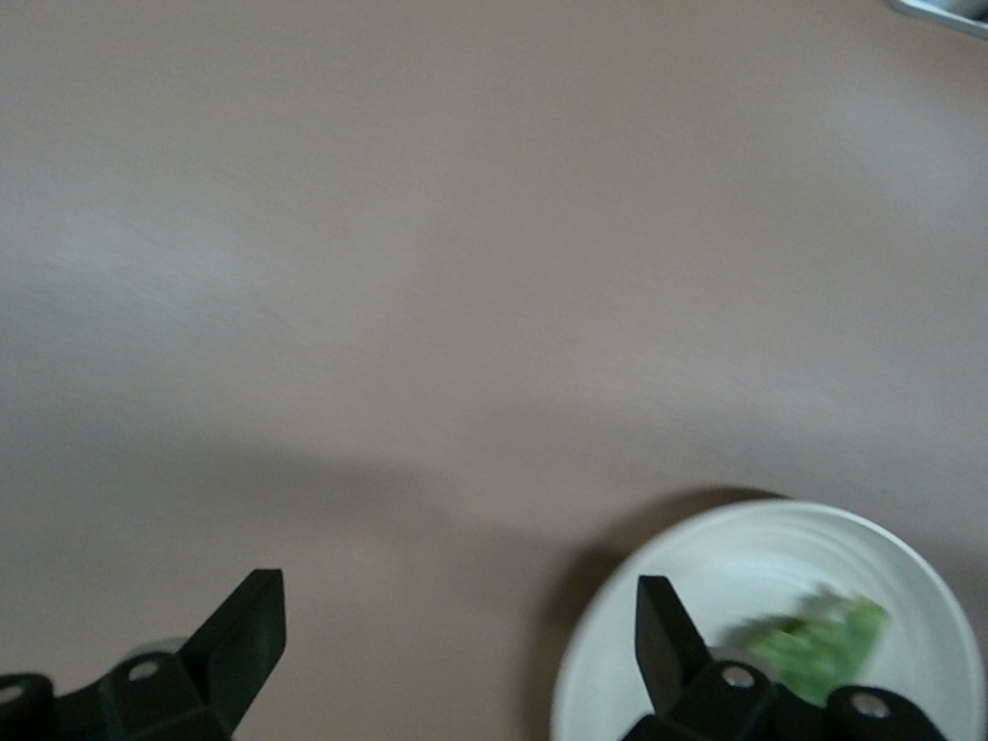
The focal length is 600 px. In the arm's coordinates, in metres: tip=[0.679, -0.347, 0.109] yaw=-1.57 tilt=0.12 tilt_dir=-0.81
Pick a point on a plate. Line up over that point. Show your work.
Plate: at (726, 573)
Going straight down, the gripper lands at: (455, 512)
Gap right in the picture ≈ 0.123 m
Gap up in the picture ≈ -0.031 m
Picture right, in the arm's axes = (cos(yaw), sin(yaw)) = (cos(-1.57), sin(-1.57)) = (0.001, -1.000)
Picture up, in the arm's axes = (-sin(yaw), cos(yaw)) = (1.000, 0.001)
Move = gap right * picture right + gap up * picture up = 0.123 * (0.001, -1.000) + (-0.031) * (1.000, 0.001) = (-0.031, -0.123) m
Goal = tip + move = (0.679, -0.347) + (-0.031, -0.123) = (0.648, -0.470) m
Distance to move = sqrt((-0.031)^2 + (-0.123)^2) = 0.127 m
Lined up before the move (within 0.02 m)? 0.127 >= 0.02, so no
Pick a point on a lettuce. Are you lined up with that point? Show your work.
Lettuce: at (811, 641)
Going straight down, the gripper lands at: (455, 512)
Gap right in the picture ≈ 0.159 m
Gap up in the picture ≈ -0.062 m
Picture right, in the arm's axes = (cos(yaw), sin(yaw)) = (cos(-1.57), sin(-1.57)) = (0.001, -1.000)
Picture up, in the arm's axes = (-sin(yaw), cos(yaw)) = (1.000, 0.001)
Move = gap right * picture right + gap up * picture up = 0.159 * (0.001, -1.000) + (-0.062) * (1.000, 0.001) = (-0.062, -0.159) m
Goal = tip + move = (0.679, -0.347) + (-0.062, -0.159) = (0.617, -0.506) m
Distance to move = sqrt((-0.062)^2 + (-0.159)^2) = 0.171 m
Lined up (within 0.02 m)? 0.171 >= 0.02, so no
